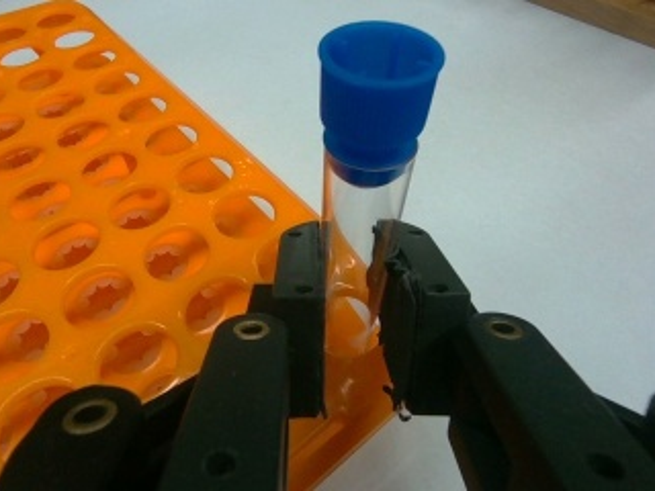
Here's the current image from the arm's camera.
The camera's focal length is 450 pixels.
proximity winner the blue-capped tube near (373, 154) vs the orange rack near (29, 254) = blue-capped tube
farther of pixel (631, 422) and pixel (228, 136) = pixel (228, 136)
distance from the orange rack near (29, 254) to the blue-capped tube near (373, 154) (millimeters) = 110
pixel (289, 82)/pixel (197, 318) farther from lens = pixel (289, 82)
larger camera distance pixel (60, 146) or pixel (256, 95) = pixel (256, 95)
